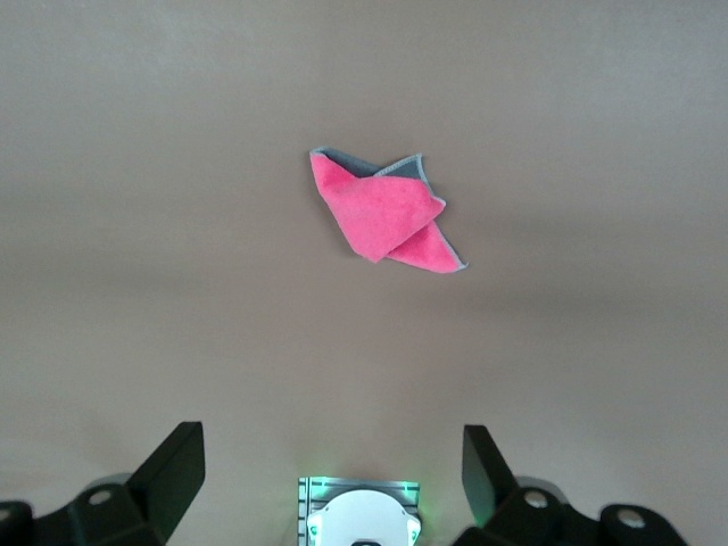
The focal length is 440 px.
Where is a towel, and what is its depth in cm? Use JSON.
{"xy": [385, 209], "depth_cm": 49.9}
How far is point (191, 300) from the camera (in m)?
0.59
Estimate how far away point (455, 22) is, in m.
0.47
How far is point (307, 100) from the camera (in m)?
0.50
